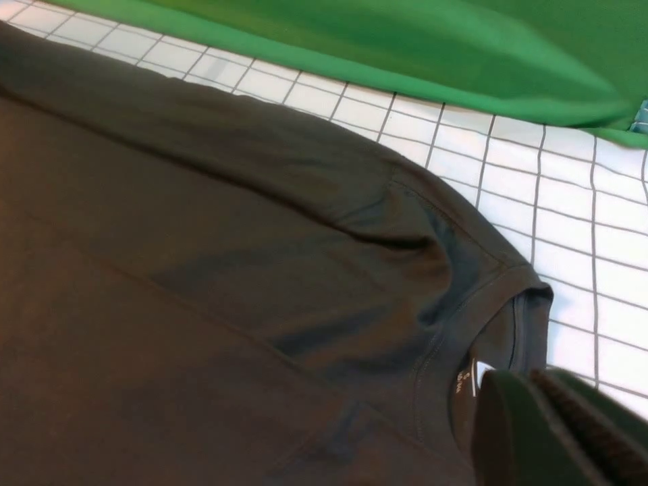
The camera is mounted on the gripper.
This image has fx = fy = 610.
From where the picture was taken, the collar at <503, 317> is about 42.7 cm away.
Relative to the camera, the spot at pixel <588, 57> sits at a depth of 55.4 cm.
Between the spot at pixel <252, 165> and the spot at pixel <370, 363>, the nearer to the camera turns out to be the spot at pixel <370, 363>.
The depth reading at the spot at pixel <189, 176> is 48.6 cm.
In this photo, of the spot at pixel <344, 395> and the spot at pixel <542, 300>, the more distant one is the spot at pixel <542, 300>.
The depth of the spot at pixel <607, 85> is 56.5 cm.
